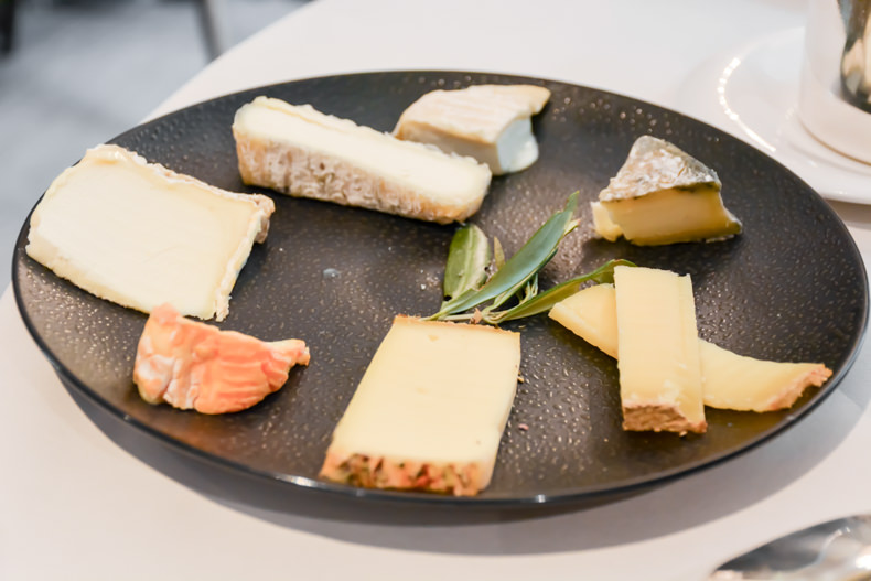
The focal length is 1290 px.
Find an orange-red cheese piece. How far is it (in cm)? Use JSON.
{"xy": [208, 364], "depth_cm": 35.3}
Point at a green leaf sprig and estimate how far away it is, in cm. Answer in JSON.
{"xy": [509, 273], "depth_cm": 40.6}
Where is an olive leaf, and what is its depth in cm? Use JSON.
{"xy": [517, 265], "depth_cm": 40.8}
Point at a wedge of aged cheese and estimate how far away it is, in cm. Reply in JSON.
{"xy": [716, 362], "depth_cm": 36.3}
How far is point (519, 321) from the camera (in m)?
0.396
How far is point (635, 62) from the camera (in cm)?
56.7
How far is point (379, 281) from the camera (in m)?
0.416
